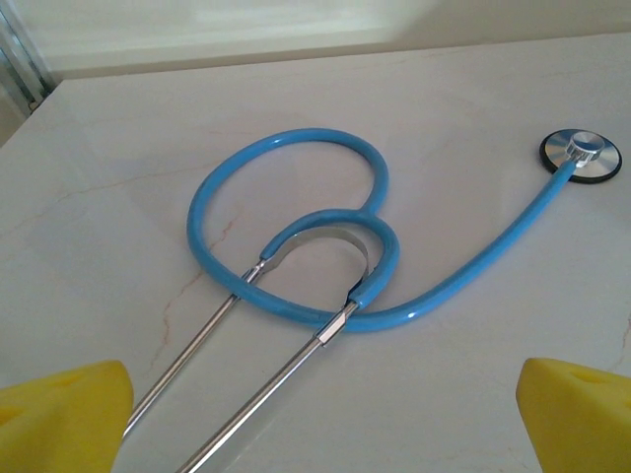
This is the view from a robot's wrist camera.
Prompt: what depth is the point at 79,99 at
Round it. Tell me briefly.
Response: About 36 centimetres from the camera.

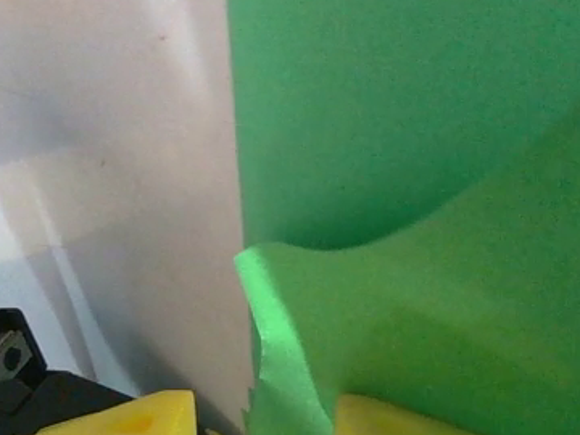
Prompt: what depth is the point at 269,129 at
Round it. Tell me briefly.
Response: About 10 centimetres from the camera.

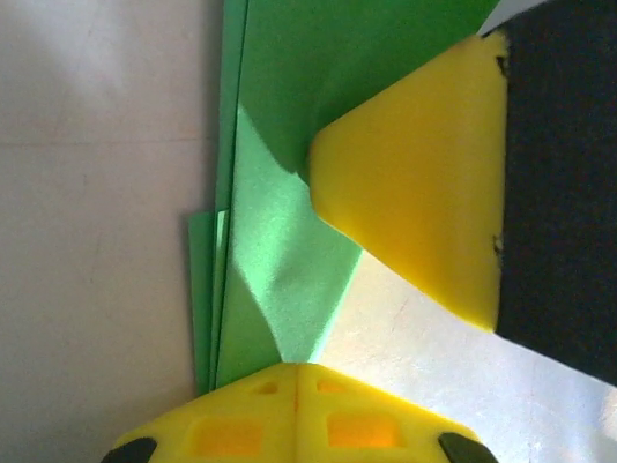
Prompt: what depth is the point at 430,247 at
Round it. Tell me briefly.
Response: About 6 centimetres from the camera.

